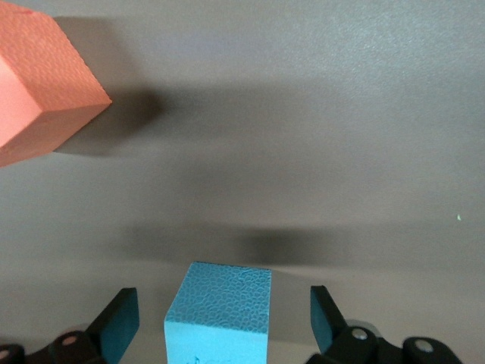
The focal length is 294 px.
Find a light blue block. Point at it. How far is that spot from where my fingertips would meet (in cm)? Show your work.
Where the fingertips would meet: at (225, 289), depth ≈ 16.4 cm
Light blue block: at (220, 308), depth ≈ 17.8 cm
Ahead = object depth - fingertip depth = 17.8 - 16.4 = 1.4 cm
Right of the fingertips ≈ -0.4 cm
Down from the fingertips ≈ 1.6 cm
Total distance = sqrt(ahead^2 + right^2 + down^2) = sqrt(1.4^2 + (-0.4)^2 + 1.6^2) = 2.2 cm
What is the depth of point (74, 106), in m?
0.153
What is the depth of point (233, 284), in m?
0.197
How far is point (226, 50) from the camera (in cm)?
16.6
